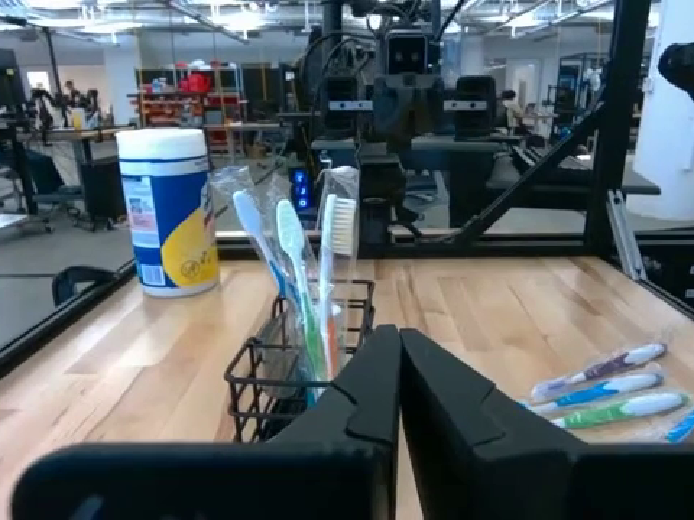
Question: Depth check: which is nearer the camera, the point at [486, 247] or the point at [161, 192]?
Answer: the point at [161, 192]

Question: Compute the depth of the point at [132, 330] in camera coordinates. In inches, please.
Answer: about 20.8 inches

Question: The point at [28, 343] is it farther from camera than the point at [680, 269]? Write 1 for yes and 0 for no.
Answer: 0

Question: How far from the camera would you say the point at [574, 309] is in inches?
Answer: about 22.0 inches

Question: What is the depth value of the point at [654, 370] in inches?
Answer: about 16.9 inches

